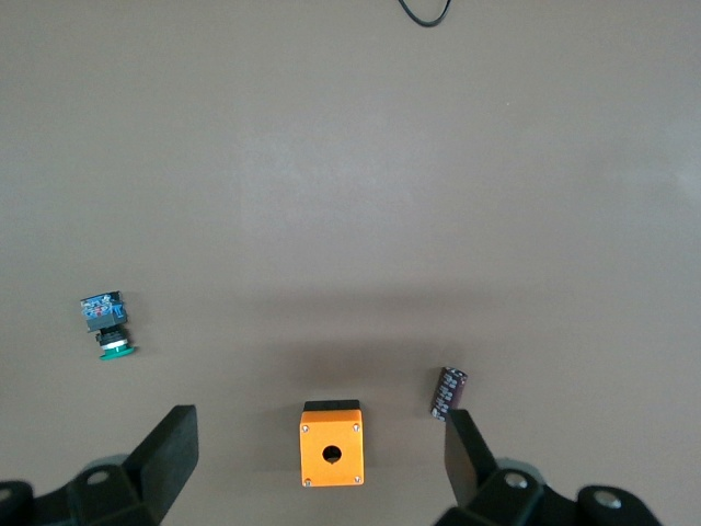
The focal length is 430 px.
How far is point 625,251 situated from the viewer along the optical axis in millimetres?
538

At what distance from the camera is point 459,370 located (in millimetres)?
538

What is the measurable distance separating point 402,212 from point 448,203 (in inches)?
2.29

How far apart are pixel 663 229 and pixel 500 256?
21.4 centimetres

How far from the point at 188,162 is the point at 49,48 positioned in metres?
0.204

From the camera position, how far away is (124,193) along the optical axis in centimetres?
51.1

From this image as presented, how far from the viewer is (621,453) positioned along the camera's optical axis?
1.853ft

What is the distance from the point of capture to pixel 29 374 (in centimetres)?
53.0

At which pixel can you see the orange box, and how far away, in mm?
(330, 443), 488 mm

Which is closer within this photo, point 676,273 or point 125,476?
point 125,476

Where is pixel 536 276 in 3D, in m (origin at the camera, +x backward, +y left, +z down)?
(-0.538, -0.233, 0.015)

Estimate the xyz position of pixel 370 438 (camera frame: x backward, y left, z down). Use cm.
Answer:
(-55.3, -2.3, 22.8)

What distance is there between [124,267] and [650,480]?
0.745 metres

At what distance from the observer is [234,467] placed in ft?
1.809

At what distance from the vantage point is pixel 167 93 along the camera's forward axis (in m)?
0.501

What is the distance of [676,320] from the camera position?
54.9 cm

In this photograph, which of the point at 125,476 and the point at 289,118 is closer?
the point at 125,476
